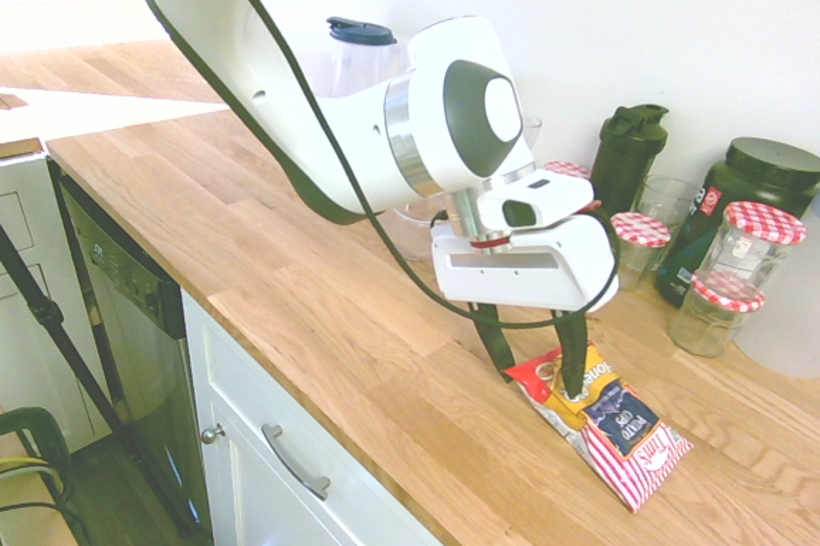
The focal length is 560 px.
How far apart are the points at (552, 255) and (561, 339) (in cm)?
8.4
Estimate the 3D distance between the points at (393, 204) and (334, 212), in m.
0.050
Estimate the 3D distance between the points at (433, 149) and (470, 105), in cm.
3.7
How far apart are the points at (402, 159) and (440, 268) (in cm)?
21.6
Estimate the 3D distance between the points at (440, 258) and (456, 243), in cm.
3.7
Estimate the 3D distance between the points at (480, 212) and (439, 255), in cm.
11.7
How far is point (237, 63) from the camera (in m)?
0.348
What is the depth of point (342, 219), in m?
0.464
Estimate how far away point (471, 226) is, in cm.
48.8
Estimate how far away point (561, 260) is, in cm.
45.1
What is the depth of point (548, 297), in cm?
48.0
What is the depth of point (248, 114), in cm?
38.6
